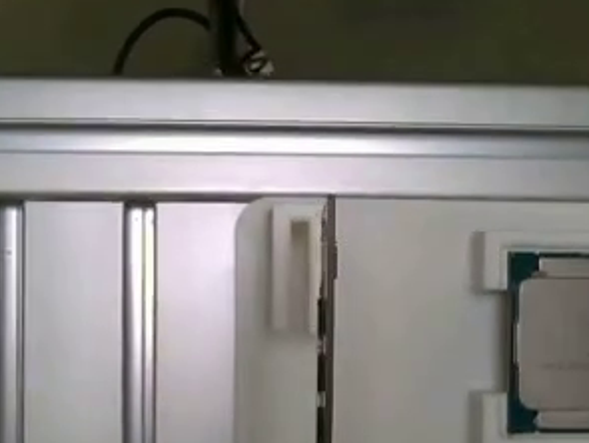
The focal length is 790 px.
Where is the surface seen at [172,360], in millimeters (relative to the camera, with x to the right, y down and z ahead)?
(-36, 41, 228)

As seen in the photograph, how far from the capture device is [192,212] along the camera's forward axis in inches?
9.23

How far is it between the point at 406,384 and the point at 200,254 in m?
0.071

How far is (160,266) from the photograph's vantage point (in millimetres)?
232

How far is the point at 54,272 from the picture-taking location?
0.754 ft

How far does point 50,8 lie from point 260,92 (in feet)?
3.108

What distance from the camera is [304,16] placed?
1122 mm

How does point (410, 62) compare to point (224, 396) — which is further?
point (410, 62)

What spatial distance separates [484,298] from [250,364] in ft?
0.232

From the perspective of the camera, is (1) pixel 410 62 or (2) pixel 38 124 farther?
(1) pixel 410 62

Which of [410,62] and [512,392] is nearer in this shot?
[512,392]

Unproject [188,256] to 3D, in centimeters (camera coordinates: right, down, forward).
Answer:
(-3.1, 1.1, 23.2)

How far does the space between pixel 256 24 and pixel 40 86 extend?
909mm

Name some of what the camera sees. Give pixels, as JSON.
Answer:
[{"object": "ram", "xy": [324, 398]}]

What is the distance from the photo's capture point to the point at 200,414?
226 mm

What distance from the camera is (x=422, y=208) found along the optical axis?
0.768 ft

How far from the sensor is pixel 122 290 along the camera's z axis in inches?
9.08

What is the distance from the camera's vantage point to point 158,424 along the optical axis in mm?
226
